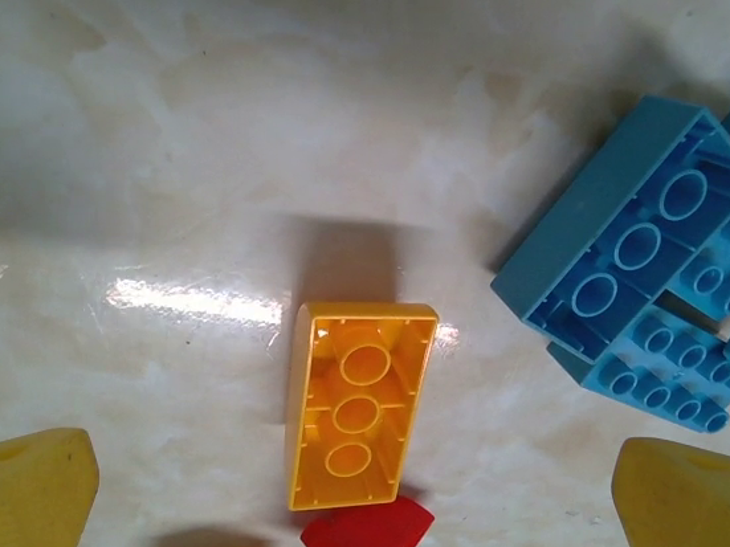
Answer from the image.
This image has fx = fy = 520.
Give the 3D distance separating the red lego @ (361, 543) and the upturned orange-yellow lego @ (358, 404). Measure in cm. They're about 5.4 centimeters apart.
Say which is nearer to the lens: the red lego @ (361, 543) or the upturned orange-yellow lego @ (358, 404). The upturned orange-yellow lego is in front.
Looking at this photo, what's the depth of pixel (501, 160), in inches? 5.4 inches, roughly.
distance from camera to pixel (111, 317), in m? Roughly 0.131 meters.
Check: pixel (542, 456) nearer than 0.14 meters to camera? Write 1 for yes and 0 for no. 0
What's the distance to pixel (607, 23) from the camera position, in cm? Around 12.8 centimeters.
